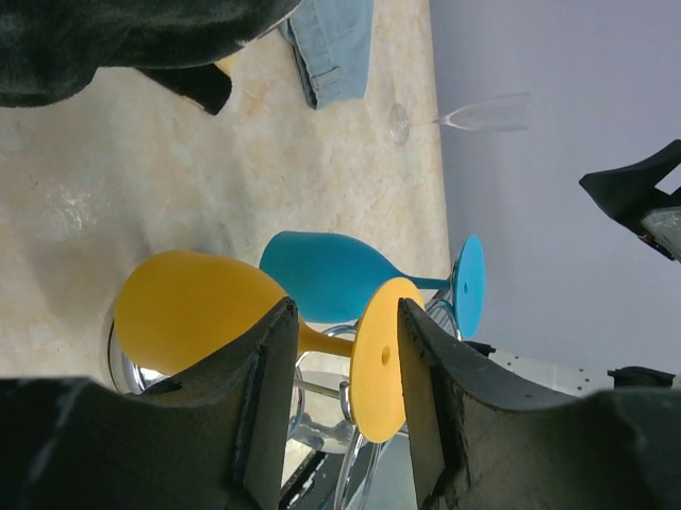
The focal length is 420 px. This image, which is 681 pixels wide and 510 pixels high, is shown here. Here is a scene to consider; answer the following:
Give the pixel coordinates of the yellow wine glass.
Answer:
[193,312]

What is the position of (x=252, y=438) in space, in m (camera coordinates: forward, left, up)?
(0.082, 0.018, -0.036)

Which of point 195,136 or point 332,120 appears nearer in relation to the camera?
point 195,136

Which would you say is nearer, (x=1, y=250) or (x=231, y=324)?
(x=231, y=324)

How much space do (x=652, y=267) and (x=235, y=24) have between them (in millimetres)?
910

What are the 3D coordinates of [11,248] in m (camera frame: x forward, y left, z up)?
(0.264, 0.215, 0.005)

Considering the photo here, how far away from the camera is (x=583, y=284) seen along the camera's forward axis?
2.996 feet

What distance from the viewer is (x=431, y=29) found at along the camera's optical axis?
0.831 meters

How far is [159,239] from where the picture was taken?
1.155 feet

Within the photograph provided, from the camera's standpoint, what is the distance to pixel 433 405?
0.283 ft

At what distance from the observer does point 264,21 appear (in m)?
0.275

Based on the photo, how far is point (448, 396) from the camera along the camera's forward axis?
0.243 ft

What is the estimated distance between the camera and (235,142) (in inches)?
16.39

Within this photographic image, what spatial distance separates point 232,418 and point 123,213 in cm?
30.7

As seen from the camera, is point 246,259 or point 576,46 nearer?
point 246,259

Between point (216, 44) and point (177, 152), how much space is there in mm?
121

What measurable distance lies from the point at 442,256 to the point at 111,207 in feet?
2.446

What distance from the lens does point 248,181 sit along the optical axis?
1.423ft
